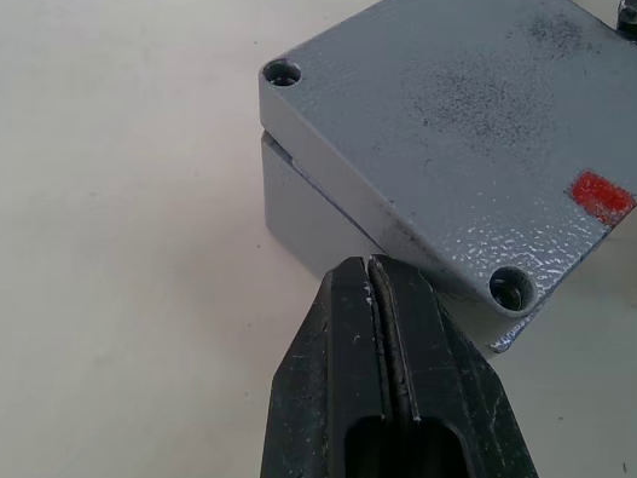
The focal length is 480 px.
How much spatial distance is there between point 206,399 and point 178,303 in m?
0.03

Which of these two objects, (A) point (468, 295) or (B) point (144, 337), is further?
(B) point (144, 337)

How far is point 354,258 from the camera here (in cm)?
9.6

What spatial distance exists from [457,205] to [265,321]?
68mm

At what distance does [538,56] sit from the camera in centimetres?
11.0

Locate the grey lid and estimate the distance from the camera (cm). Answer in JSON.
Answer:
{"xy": [479, 127], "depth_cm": 9.7}

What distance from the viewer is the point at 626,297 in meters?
0.15

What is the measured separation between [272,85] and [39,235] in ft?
0.30

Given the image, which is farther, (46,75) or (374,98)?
(46,75)

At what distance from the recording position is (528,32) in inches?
4.47

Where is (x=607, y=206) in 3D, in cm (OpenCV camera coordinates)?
(5.6, -0.6, 9.1)

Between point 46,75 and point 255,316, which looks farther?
point 46,75

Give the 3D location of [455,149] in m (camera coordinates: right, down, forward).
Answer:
(0.027, -0.018, 0.094)

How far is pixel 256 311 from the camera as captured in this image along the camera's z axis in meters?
0.14

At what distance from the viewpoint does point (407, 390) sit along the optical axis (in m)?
0.06

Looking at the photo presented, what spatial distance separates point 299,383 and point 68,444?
0.09 m

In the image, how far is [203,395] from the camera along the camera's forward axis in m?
0.12

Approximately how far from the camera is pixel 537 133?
0.10 meters
